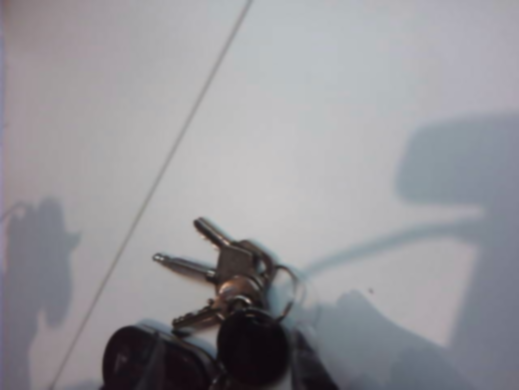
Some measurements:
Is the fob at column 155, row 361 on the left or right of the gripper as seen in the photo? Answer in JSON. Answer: {"value": "left"}
